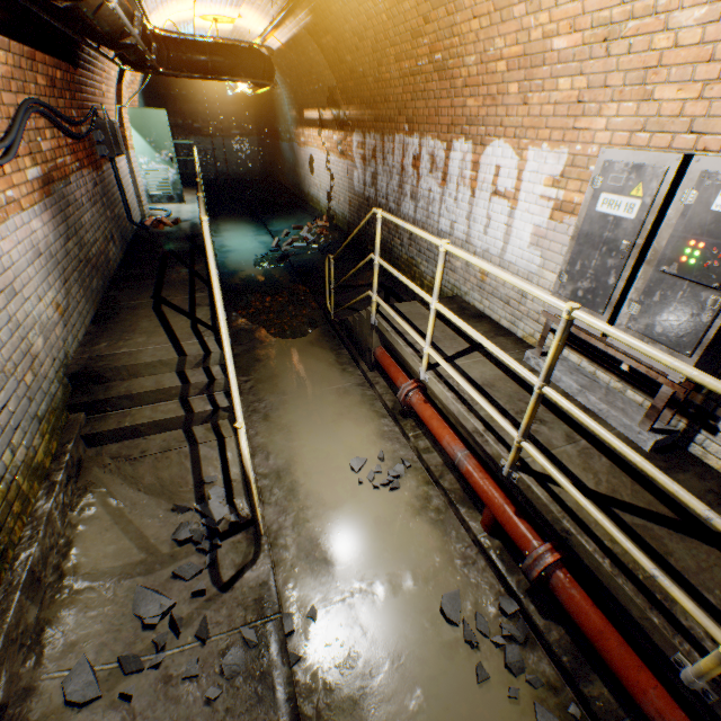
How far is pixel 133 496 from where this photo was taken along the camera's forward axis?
3.02m

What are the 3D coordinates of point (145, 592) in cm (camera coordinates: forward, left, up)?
(246, 147, -158)

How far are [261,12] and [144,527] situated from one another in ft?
30.2

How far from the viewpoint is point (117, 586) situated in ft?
8.02

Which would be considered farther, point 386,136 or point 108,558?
point 386,136

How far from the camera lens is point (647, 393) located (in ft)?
9.76

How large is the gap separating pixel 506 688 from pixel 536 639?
0.41 meters

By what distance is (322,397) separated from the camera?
4.71m

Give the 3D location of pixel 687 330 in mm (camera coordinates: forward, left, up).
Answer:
(2357, -2140, 195)

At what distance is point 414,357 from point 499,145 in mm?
2486

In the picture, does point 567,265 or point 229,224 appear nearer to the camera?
point 567,265

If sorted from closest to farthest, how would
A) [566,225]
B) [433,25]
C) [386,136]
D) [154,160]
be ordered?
[566,225] < [433,25] < [386,136] < [154,160]

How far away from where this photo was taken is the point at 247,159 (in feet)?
51.6

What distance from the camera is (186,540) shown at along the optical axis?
282cm

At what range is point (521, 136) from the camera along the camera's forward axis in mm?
3609

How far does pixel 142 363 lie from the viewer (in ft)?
11.5

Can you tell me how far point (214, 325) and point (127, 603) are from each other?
8.86ft

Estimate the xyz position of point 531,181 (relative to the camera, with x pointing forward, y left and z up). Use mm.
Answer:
(3633, -1720, 1799)

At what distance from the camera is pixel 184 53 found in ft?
18.9

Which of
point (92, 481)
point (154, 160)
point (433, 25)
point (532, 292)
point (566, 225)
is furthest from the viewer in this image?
point (154, 160)

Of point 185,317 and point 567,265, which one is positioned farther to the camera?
point 185,317

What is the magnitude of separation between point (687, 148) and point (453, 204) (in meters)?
2.74

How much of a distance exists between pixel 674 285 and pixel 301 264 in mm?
7375
